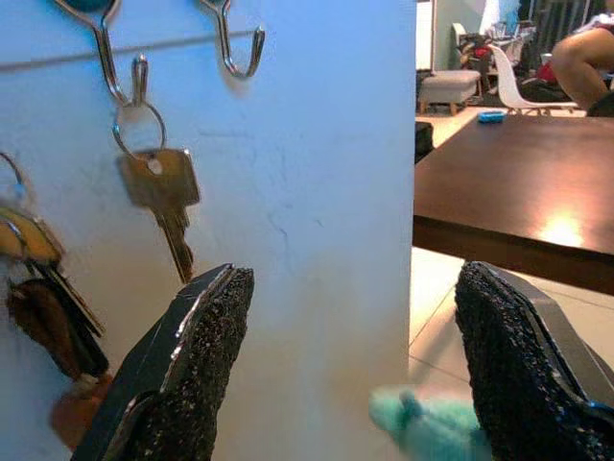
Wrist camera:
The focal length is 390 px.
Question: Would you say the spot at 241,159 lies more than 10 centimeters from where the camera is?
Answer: Yes

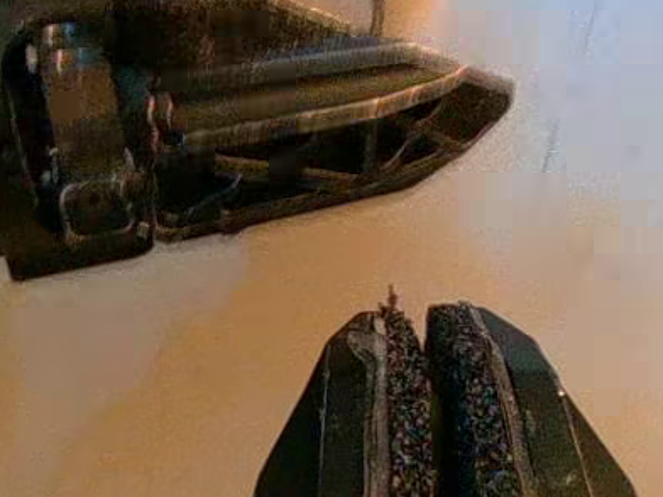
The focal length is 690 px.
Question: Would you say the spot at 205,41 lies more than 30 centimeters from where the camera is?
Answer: No

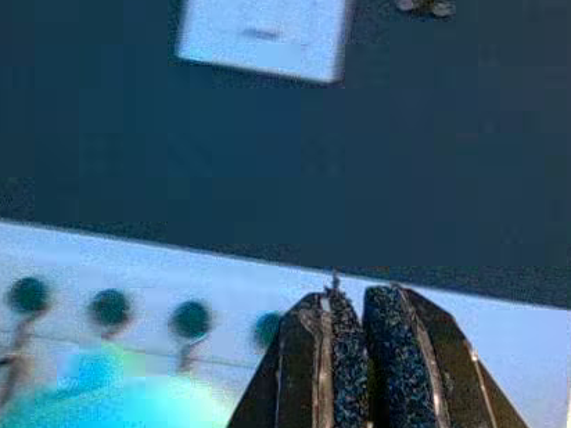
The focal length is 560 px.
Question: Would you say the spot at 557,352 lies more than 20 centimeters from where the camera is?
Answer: Yes

